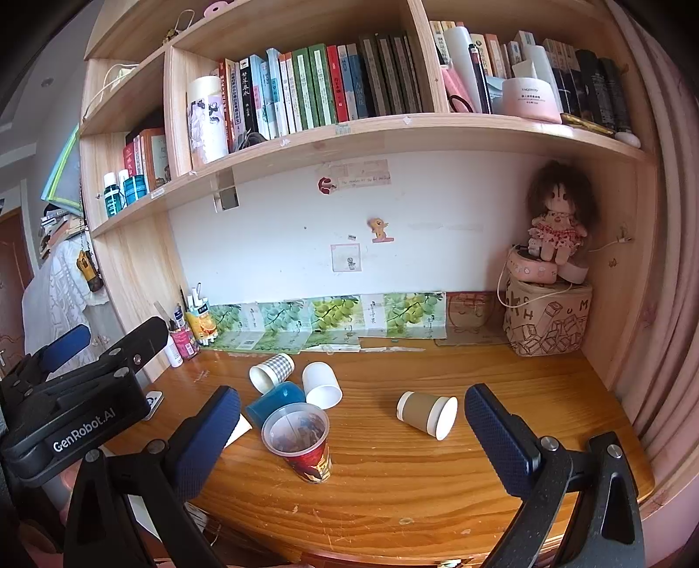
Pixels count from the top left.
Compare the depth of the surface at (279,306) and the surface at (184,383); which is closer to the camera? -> That's the surface at (184,383).
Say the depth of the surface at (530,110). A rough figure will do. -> Its depth is about 19 cm.
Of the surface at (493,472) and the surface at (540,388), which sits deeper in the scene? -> I think the surface at (540,388).
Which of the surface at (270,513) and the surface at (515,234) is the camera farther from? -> The farther one is the surface at (515,234).
